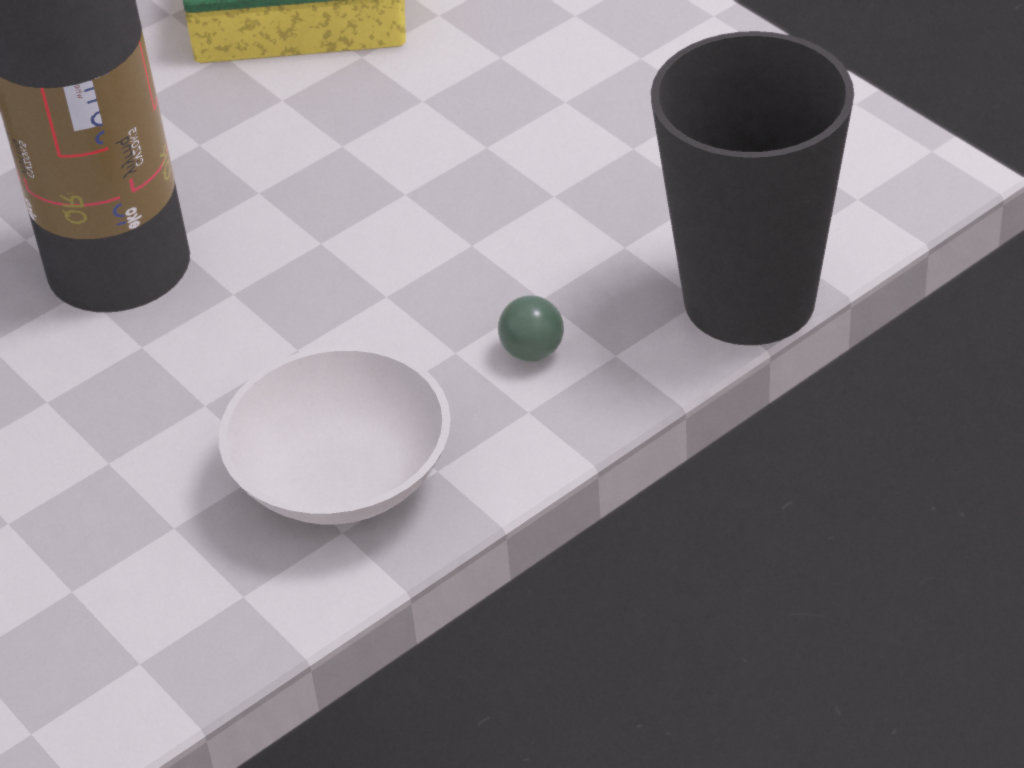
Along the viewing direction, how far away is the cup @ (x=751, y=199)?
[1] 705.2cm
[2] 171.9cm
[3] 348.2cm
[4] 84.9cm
[4]
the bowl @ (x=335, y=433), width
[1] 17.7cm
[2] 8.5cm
[2]
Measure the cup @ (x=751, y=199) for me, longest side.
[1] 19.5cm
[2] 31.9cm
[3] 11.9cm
[3]
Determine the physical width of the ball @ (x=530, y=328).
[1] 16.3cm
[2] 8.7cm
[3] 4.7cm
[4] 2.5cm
[4]
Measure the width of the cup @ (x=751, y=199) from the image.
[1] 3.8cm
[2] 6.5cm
[2]
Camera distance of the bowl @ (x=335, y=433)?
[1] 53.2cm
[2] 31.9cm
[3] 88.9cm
[3]
